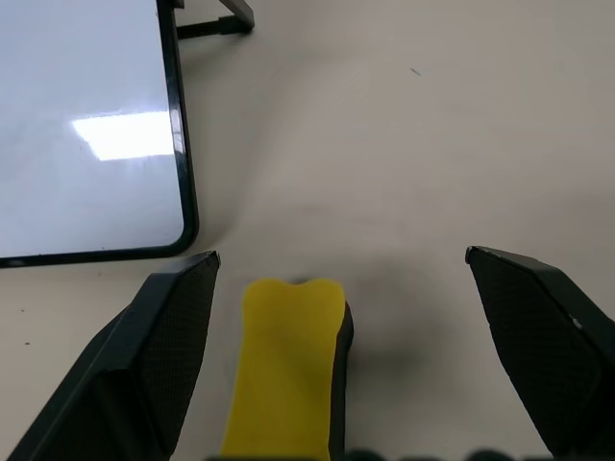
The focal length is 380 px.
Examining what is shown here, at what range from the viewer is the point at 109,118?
0.415 feet

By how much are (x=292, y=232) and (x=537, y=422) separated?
0.304 ft

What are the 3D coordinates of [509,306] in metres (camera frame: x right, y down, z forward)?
(0.046, 0.017, 0.084)

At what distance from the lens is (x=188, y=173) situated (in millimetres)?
129

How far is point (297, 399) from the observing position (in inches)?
4.19

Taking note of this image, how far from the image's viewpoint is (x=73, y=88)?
125 millimetres

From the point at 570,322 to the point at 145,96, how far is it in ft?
0.43

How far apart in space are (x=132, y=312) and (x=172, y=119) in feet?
0.26

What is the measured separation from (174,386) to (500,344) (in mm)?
73

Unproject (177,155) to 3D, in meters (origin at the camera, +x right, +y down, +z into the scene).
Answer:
(-0.042, -0.025, 0.128)

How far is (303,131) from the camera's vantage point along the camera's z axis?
15.1cm

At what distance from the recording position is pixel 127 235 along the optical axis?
13.2 centimetres

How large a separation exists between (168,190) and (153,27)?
53 mm

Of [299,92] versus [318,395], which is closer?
[318,395]

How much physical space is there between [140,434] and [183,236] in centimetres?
7.6

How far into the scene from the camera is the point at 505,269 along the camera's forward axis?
0.279 feet

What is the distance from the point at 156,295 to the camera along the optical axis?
0.07m

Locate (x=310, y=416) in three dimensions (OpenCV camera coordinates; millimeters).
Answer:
(2, 51, 104)

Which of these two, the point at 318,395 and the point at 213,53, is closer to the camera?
the point at 318,395

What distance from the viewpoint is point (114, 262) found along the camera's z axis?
0.468 feet
